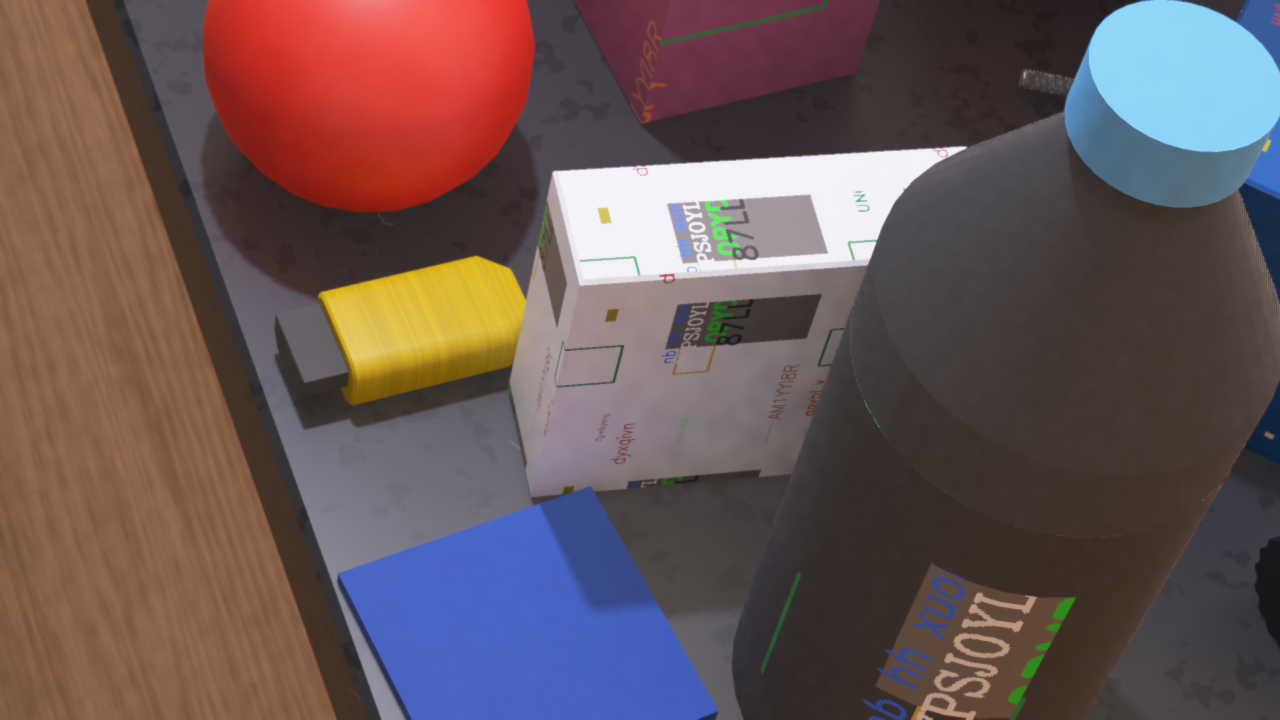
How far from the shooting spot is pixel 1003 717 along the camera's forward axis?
50.4 cm

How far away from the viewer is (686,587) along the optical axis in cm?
56.7

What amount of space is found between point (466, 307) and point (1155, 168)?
205 millimetres

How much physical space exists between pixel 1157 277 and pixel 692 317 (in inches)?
4.94

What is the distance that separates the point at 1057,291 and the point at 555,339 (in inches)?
5.35

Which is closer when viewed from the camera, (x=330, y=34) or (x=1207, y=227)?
(x=1207, y=227)

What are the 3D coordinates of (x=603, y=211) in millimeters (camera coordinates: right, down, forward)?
(-7, -28, 525)

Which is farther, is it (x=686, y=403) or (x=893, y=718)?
(x=686, y=403)

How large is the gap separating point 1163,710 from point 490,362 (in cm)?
15.6

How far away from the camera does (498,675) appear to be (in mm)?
544

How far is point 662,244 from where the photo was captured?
1.716ft

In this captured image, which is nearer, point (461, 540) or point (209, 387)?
point (461, 540)

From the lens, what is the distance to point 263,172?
0.592 m

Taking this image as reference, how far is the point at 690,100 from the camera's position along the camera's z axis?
638 millimetres

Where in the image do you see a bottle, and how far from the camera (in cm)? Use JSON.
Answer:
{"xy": [1030, 398], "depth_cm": 43.6}

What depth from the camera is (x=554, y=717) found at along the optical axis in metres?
0.541

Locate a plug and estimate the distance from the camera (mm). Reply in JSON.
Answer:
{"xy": [403, 331], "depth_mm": 576}

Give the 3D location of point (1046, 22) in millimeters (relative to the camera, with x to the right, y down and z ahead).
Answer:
(99, -82, 678)

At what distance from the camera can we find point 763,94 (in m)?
0.648
